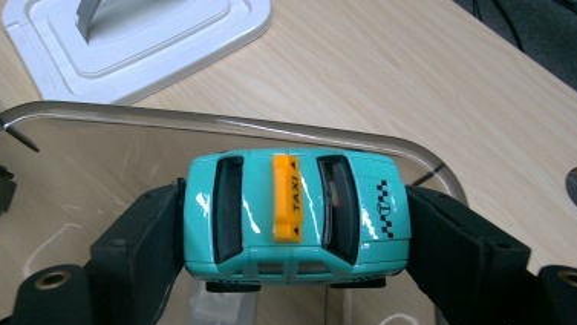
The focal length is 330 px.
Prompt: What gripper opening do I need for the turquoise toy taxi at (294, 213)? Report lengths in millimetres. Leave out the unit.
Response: 34

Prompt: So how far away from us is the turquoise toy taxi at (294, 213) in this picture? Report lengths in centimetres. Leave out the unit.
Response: 8.0

